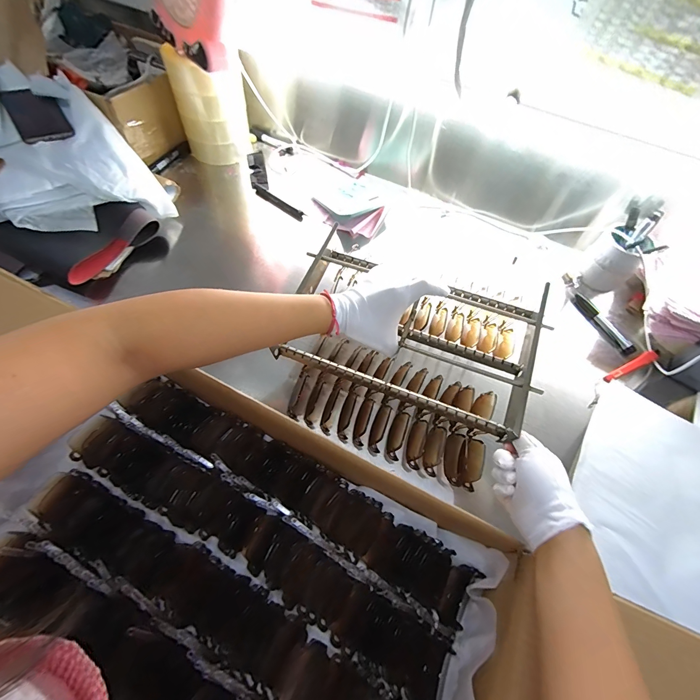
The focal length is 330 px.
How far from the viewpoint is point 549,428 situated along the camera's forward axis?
19.14 inches

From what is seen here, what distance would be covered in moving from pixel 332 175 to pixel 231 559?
743mm

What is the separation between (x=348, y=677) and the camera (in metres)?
0.342

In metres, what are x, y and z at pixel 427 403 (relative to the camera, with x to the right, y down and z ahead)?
(0.097, 0.066, 0.414)

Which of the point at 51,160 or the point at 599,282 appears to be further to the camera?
the point at 599,282

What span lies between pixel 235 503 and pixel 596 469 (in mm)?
491

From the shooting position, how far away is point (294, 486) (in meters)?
0.444

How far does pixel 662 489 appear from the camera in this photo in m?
0.451

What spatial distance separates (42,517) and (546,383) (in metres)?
0.722

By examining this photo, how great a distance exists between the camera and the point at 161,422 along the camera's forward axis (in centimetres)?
48.5

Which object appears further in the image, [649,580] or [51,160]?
[51,160]

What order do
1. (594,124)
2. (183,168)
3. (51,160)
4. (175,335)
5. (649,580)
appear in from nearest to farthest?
(175,335) → (649,580) → (51,160) → (594,124) → (183,168)

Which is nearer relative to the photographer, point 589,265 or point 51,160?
point 51,160

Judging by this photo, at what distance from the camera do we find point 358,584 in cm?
38.6

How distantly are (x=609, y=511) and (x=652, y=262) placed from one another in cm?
42.4

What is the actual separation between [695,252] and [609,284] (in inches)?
6.17

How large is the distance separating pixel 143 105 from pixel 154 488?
0.702 metres

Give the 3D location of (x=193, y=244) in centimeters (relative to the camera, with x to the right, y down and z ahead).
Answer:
(-36.0, -24.4, 76.6)

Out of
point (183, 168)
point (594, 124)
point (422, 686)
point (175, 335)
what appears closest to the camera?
point (175, 335)

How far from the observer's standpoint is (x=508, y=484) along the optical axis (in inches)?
13.68

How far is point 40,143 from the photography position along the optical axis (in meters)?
0.534

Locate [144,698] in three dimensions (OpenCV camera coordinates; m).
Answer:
(-0.207, 0.350, 0.334)

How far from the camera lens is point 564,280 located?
2.152 ft
